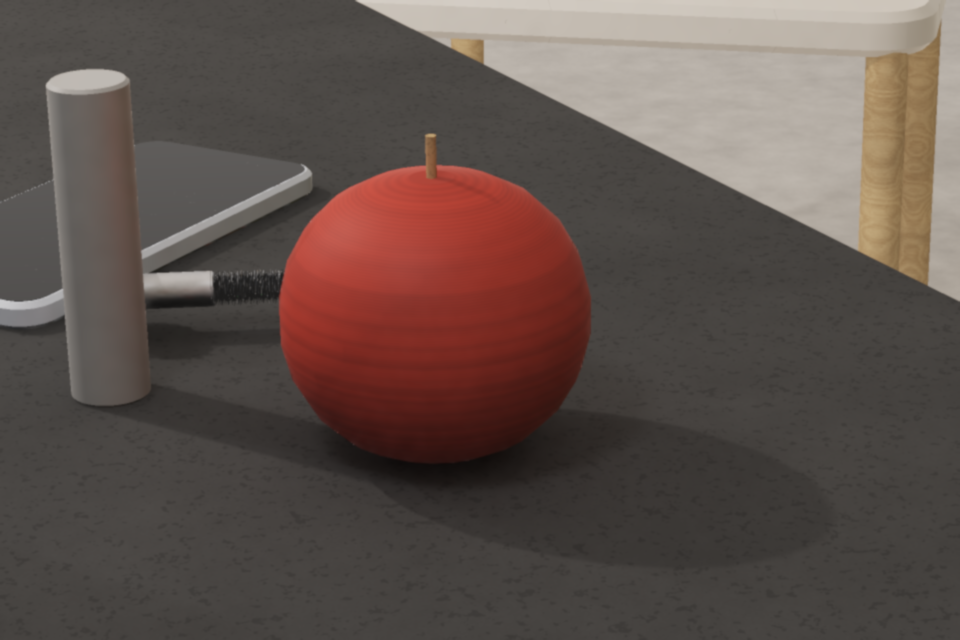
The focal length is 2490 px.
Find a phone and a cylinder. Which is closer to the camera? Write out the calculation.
Phone: at (171, 219), depth ≈ 74.8 cm
Cylinder: at (99, 236), depth ≈ 61.7 cm
Compare the depths: 61.7 < 74.8
Closer to the camera: cylinder
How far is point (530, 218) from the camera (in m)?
0.58
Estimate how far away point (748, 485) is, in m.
0.58
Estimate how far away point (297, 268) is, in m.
0.58
